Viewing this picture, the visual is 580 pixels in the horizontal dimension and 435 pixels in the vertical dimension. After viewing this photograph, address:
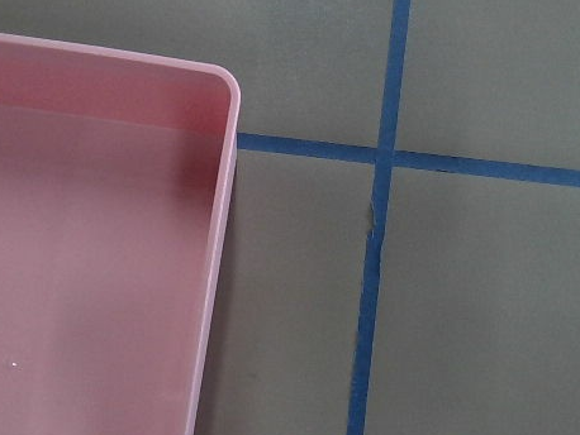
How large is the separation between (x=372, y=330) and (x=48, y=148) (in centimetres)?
22.7

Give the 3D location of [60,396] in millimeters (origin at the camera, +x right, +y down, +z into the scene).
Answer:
(-136, 106, 344)

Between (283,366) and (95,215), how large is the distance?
14.5 centimetres

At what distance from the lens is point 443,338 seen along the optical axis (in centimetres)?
35.2

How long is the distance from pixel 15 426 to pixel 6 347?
4.7 cm

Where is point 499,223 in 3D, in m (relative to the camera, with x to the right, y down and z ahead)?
(0.126, 0.003, 0.358)

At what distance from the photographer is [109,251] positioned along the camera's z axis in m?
0.352

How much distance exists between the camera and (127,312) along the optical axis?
0.349m

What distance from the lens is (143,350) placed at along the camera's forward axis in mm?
347

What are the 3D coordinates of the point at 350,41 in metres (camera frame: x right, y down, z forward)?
(0.037, -0.110, 0.366)

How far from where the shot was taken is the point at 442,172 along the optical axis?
1.181 feet

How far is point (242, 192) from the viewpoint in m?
0.358

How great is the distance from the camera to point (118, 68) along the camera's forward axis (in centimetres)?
27.5

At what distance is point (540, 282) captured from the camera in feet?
1.165

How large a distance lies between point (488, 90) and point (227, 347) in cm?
22.4

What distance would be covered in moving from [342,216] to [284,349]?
0.087 m

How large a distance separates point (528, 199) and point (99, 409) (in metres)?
0.286

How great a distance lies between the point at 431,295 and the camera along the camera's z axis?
0.354 meters
